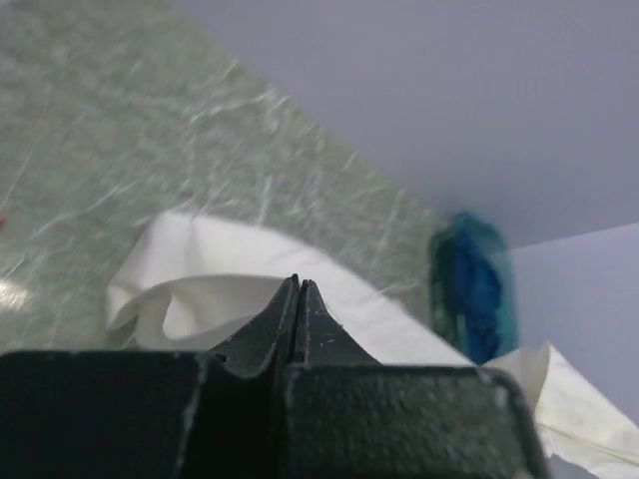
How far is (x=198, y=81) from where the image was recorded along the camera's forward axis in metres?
0.574

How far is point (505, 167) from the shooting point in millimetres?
745

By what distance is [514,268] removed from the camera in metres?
0.976

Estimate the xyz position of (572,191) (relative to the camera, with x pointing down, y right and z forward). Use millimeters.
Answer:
(-101, 505, 768)

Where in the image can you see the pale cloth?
(200, 268)

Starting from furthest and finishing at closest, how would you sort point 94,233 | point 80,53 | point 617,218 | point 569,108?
1. point 617,218
2. point 569,108
3. point 80,53
4. point 94,233

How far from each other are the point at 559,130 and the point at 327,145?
15.52 inches

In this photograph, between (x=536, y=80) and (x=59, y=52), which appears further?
(x=536, y=80)

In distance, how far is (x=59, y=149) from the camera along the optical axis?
433mm

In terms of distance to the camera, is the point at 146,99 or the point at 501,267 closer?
the point at 146,99

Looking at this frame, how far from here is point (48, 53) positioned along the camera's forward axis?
0.448 meters

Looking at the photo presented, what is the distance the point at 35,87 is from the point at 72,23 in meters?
0.105

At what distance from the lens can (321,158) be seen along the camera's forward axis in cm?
71.3

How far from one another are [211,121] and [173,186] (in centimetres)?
12.6

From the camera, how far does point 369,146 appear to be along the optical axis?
767mm

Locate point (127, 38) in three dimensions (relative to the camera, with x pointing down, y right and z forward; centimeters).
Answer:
(-27.2, -25.5, 51.6)

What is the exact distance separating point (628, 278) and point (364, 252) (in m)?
0.546

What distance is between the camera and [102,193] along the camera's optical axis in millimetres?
452
